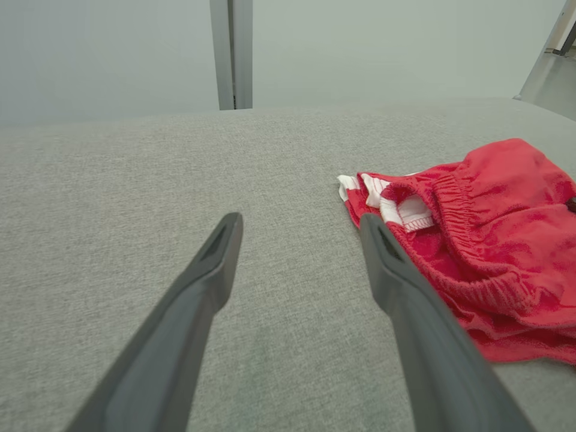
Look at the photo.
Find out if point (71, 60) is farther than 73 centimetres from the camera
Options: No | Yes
No

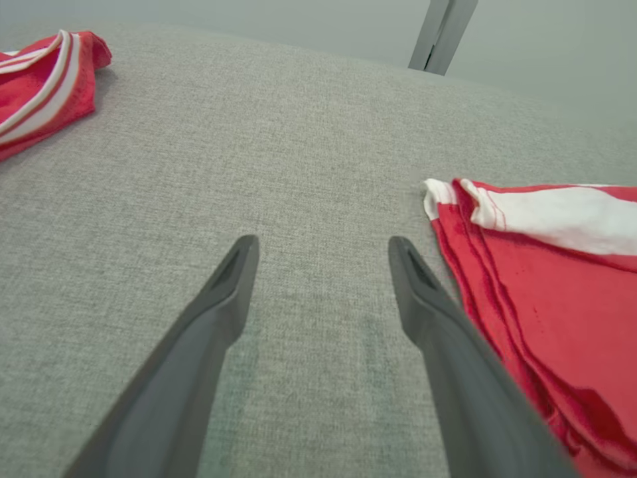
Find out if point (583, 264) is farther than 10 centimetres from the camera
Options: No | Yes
Yes

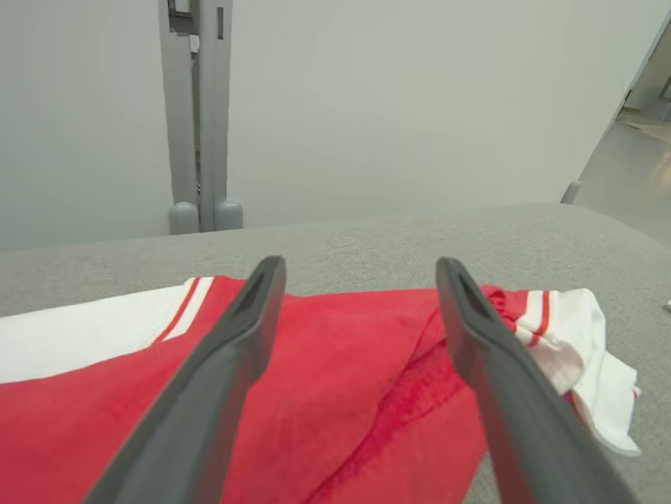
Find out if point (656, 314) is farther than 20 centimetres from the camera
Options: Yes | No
Yes

